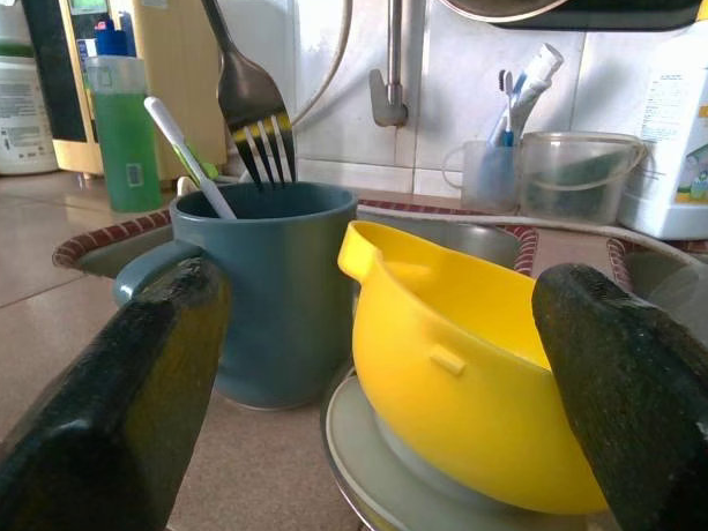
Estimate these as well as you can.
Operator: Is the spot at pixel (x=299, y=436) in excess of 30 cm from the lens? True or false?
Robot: False
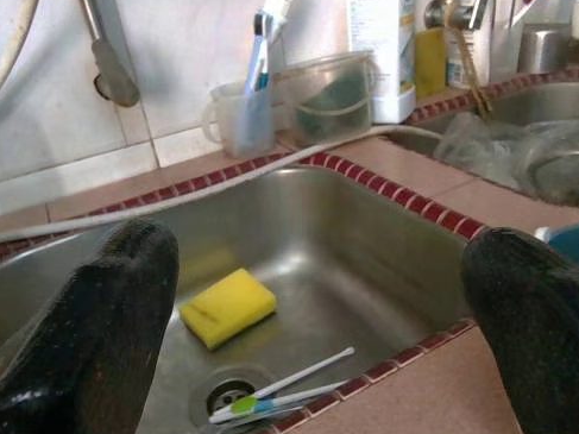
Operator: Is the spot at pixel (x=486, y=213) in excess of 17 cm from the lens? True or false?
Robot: True
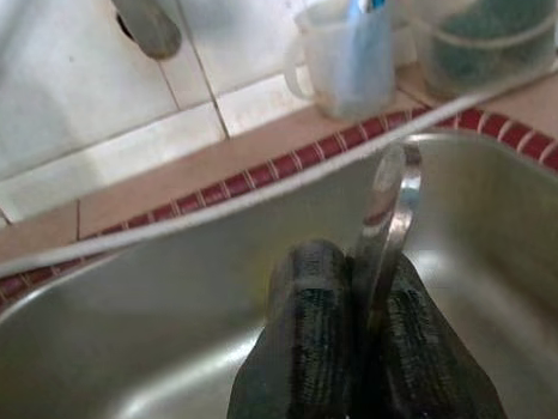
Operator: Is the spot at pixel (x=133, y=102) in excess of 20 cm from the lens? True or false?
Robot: True
